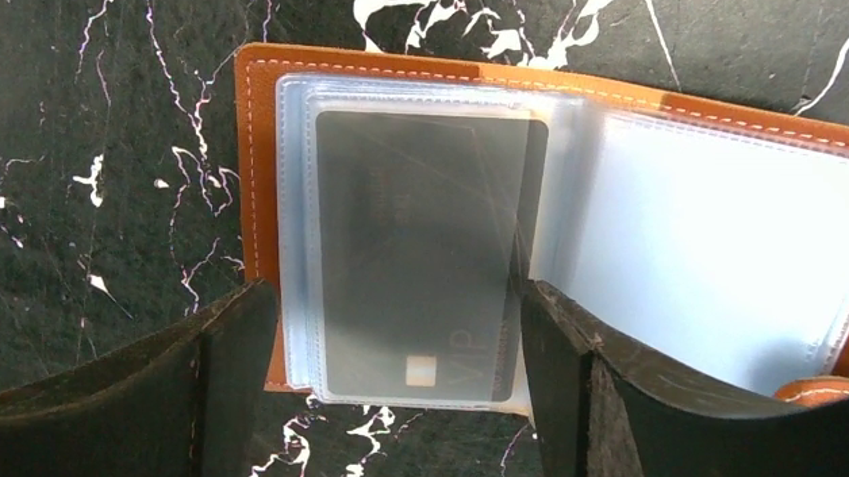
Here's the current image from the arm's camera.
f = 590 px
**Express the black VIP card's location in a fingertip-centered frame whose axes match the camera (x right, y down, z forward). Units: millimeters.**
(9, -29, -6)

